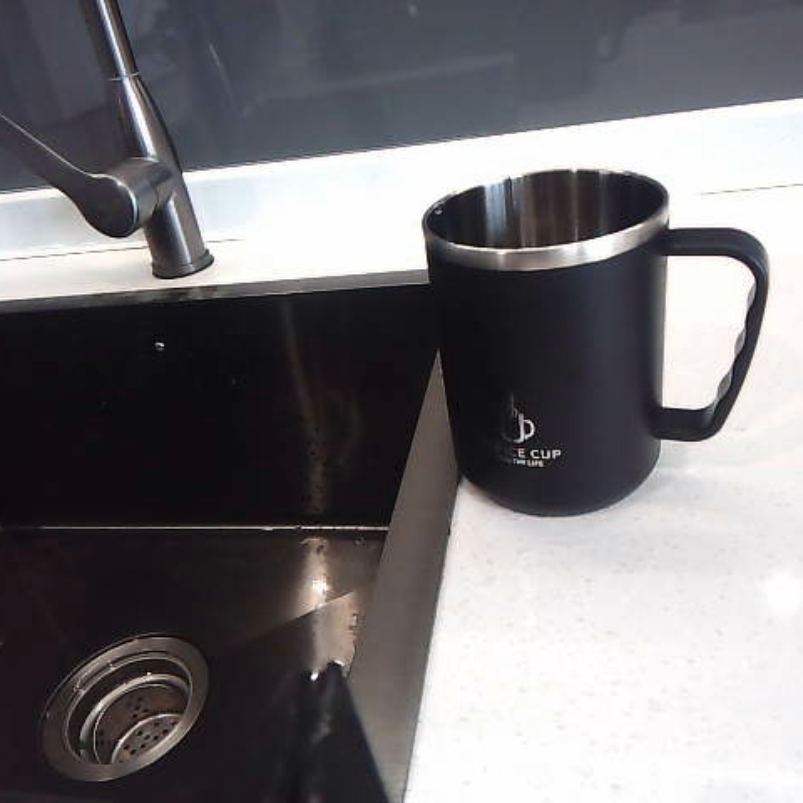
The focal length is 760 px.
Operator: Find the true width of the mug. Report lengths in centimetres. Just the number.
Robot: 11.0
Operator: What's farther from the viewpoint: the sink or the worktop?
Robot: sink
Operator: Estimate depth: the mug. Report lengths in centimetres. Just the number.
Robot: 25.3
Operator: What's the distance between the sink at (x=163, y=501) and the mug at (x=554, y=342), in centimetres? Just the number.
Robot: 41.2
